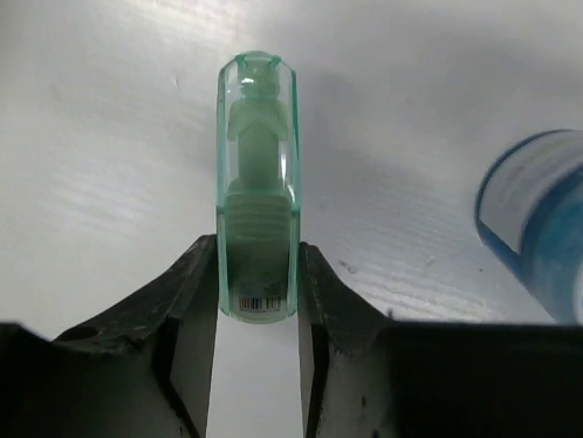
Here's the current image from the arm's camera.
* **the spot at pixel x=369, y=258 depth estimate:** 203 mm
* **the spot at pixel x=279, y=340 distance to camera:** 218 mm
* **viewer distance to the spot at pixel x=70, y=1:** 164 mm
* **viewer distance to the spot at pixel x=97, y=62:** 172 mm
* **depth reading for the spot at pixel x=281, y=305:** 144 mm
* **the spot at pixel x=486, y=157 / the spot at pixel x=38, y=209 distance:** 189 mm
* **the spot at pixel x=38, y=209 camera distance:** 194 mm
